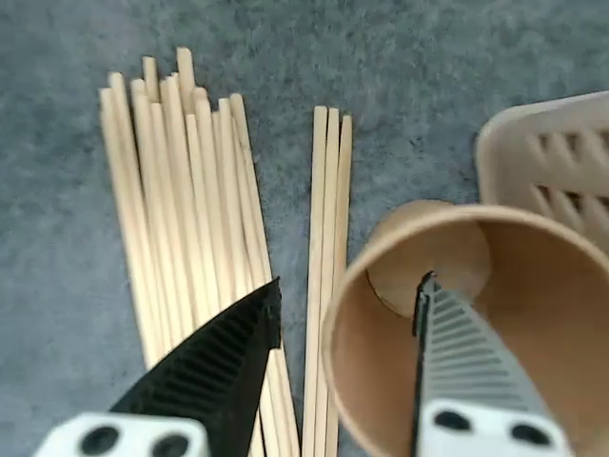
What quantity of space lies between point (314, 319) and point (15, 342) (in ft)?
0.465

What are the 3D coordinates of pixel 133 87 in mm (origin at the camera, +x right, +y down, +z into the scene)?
(-70, -58, 177)

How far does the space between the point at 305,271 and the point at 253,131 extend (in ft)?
0.214

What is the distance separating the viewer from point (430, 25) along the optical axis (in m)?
0.173

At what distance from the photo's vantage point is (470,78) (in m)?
0.176

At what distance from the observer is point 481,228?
0.583 ft

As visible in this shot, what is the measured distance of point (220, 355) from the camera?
0.100 m

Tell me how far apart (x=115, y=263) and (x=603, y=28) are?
0.228m

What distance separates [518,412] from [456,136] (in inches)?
5.03

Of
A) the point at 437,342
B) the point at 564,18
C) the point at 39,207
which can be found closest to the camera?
the point at 437,342

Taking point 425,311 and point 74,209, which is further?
point 74,209

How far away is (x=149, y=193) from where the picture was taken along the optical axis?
18.1 centimetres

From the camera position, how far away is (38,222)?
0.193 meters

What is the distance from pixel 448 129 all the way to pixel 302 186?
6.5cm

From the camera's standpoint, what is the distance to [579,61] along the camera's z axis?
17.3cm

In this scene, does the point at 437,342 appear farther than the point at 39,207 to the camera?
No

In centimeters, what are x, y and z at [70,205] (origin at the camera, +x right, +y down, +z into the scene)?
(-10.3, -1.0, 19.1)

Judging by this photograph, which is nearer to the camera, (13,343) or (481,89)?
(481,89)

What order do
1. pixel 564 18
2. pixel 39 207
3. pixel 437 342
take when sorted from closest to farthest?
pixel 437 342 → pixel 564 18 → pixel 39 207

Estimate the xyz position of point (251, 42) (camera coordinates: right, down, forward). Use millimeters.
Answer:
(-21, -76, 177)

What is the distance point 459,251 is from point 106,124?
0.517ft

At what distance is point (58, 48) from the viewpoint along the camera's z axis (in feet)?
0.590

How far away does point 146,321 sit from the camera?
191 mm
